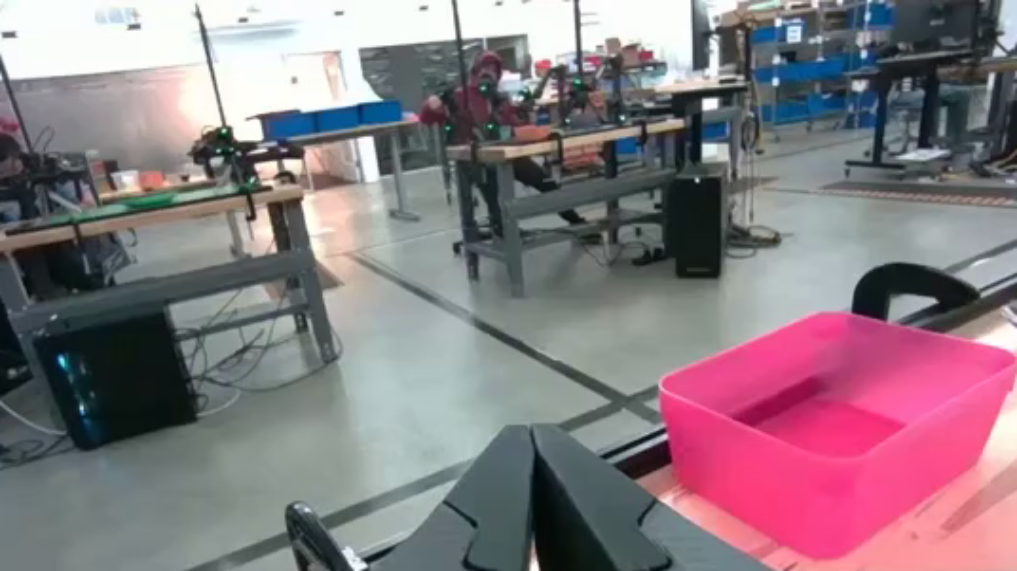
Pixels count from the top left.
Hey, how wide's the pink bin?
Around 20.5 centimeters

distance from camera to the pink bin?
Around 43.7 centimeters

